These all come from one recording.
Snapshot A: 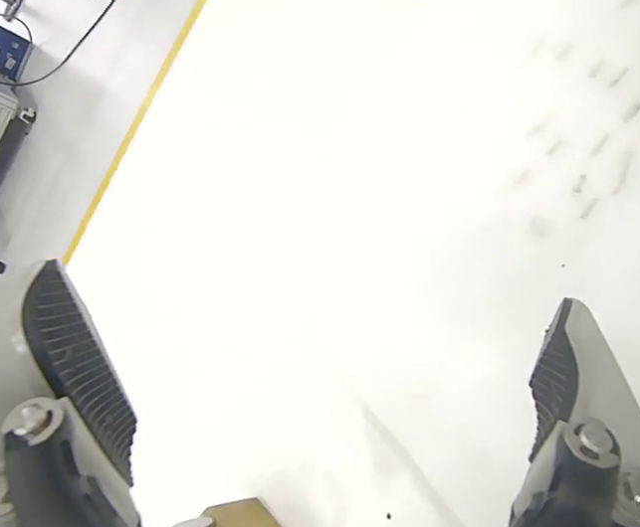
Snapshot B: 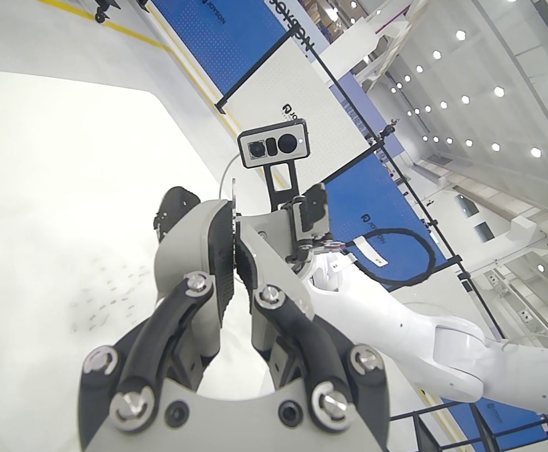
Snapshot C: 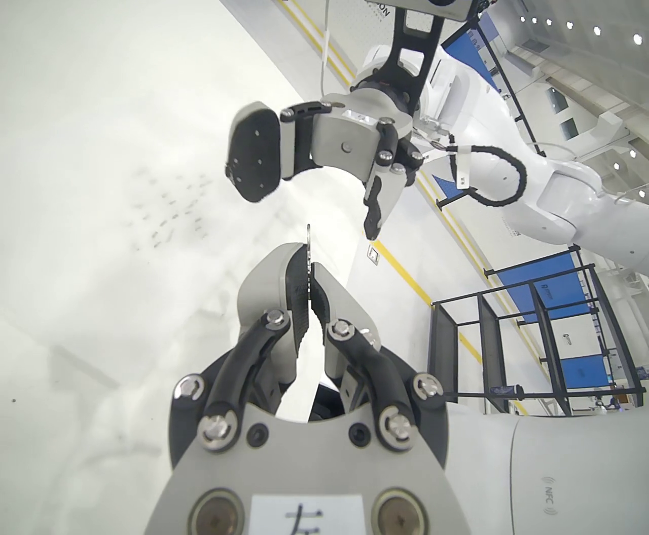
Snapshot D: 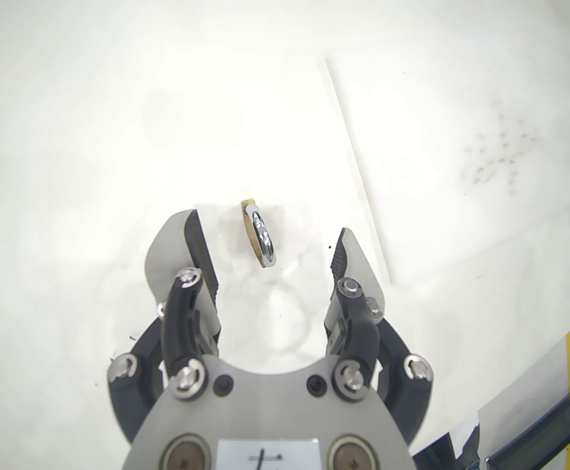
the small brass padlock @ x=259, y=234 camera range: 13.8 cm
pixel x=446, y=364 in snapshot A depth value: 19.7 cm
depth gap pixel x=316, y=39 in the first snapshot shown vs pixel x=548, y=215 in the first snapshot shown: 11.0 cm
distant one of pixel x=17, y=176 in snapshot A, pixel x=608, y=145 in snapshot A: pixel x=17, y=176 in snapshot A
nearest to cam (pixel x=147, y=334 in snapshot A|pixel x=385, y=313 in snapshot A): pixel x=385, y=313 in snapshot A
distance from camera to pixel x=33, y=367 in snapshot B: 20.0 cm
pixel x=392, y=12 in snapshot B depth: 426.5 cm
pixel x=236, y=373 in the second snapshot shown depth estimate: 40.5 cm
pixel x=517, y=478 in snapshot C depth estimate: 26.6 cm
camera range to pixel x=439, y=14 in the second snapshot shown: 458.3 cm
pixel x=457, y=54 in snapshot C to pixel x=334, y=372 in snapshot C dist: 320.3 cm
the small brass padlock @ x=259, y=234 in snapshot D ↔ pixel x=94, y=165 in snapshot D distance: 12.8 cm
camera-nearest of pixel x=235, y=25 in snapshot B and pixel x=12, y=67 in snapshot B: pixel x=12, y=67 in snapshot B
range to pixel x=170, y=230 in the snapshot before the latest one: 24.4 cm
